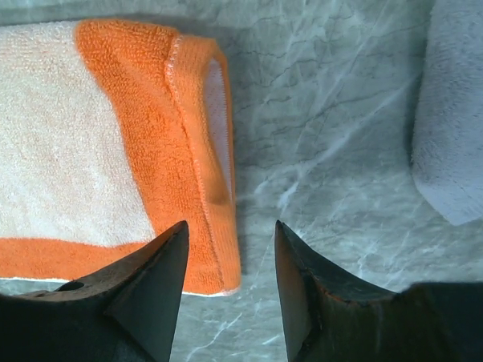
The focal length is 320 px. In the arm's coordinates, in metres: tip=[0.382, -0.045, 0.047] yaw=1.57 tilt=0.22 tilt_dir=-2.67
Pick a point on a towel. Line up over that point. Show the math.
Towel: at (105, 147)
Spot straight below the gripper: (236, 199)
Gap right in the picture ≈ -0.065 m
Gap up in the picture ≈ 0.027 m
Picture right, in the arm's axes = (cos(yaw), sin(yaw)) = (cos(1.57), sin(1.57)) = (0.001, 1.000)
Picture up, in the arm's axes = (-sin(yaw), cos(yaw)) = (-1.000, 0.001)
Move = gap right × picture right + gap up × picture up = -0.065 × (0.001, 1.000) + 0.027 × (-1.000, 0.001) = (-0.027, -0.065) m
Goal = tip + move = (0.382, -0.045) + (-0.027, -0.065) = (0.355, -0.110) m
Distance to move = √((-0.027)² + (-0.065)²) = 0.070 m
Lined up already (within 0.02 m)? 0.070 ≥ 0.02, so no
